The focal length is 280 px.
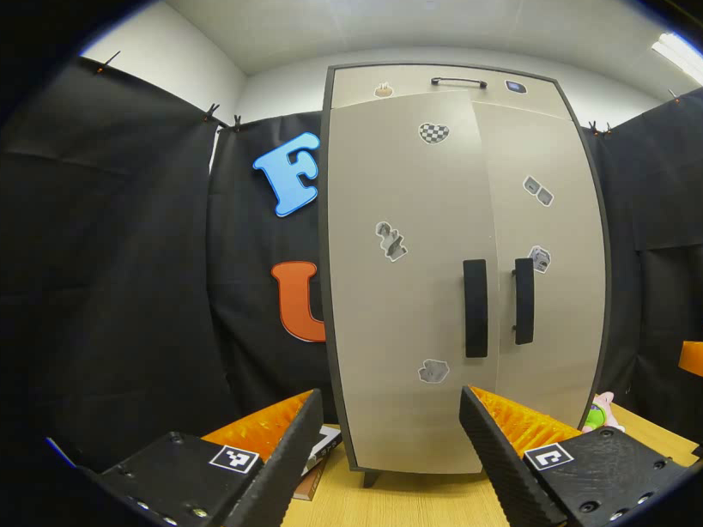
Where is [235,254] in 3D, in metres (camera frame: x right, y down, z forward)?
(-0.428, -0.040, 0.945)

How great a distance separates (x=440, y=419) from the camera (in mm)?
339

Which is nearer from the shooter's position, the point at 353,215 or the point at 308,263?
the point at 353,215

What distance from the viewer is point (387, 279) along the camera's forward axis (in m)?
0.376

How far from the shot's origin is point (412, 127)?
1.200ft

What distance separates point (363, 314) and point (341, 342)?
65mm

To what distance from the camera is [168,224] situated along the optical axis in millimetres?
730

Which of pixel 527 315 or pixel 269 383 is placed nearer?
pixel 527 315

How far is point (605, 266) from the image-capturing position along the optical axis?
31.6 cm

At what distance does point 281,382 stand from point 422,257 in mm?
852

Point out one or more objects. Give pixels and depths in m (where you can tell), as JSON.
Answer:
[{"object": "desk", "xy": [408, 519]}, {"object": "tall cabinet", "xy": [451, 262], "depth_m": 0.340}]

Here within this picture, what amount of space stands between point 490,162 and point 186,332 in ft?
3.131

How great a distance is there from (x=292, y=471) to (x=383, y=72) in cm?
63.4

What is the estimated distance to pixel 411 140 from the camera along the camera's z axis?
0.366m

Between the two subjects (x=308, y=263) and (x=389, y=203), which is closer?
(x=389, y=203)

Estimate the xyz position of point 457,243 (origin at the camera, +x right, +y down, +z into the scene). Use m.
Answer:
(0.138, -0.031, 0.337)

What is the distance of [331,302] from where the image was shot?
1.348 ft

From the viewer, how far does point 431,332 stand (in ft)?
1.144
